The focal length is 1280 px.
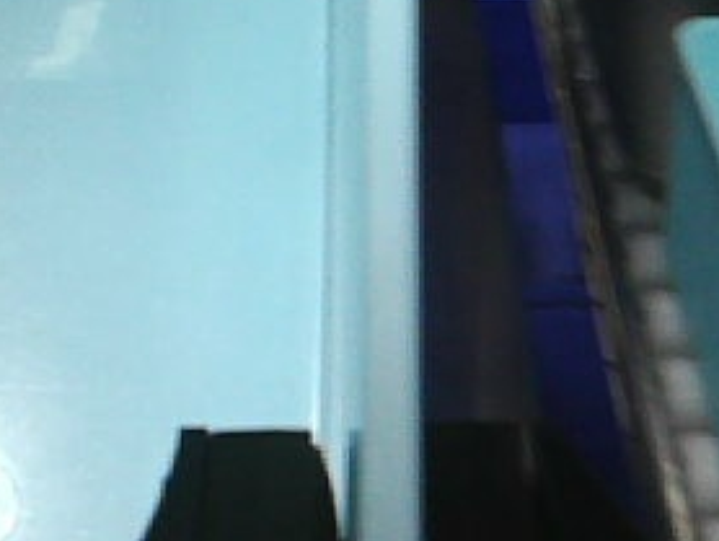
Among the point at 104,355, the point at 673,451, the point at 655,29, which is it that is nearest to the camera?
the point at 104,355

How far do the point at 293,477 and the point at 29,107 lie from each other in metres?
0.125

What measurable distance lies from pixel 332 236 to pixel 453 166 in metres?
0.242

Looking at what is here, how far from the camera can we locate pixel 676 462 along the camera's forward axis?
19.44 inches

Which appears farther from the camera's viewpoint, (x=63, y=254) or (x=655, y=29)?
(x=655, y=29)

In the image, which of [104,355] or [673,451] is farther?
[673,451]

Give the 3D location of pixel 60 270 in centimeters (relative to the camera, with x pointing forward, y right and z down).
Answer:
(20.6, -4.8, 0.0)

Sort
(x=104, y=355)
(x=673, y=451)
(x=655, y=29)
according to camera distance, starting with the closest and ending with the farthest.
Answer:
1. (x=104, y=355)
2. (x=673, y=451)
3. (x=655, y=29)

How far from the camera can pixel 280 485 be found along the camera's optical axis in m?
0.104

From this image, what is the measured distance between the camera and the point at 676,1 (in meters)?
0.722

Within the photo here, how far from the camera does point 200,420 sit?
20.5 centimetres

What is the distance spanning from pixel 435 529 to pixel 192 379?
108mm

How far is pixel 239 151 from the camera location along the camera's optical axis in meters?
0.213

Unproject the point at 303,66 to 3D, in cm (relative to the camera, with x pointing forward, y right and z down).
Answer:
(21.5, -0.9, -3.5)

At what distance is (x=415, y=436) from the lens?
0.101 meters

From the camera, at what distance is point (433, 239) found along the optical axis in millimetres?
432

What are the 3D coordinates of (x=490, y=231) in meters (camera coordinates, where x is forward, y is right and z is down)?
(0.437, 0.045, -0.013)

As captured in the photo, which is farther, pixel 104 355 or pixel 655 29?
pixel 655 29

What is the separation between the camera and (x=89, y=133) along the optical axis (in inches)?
8.33

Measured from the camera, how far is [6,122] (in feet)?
0.693

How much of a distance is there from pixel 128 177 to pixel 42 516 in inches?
2.25

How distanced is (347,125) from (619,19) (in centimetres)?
62.8

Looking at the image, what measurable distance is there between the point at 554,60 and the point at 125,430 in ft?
1.774
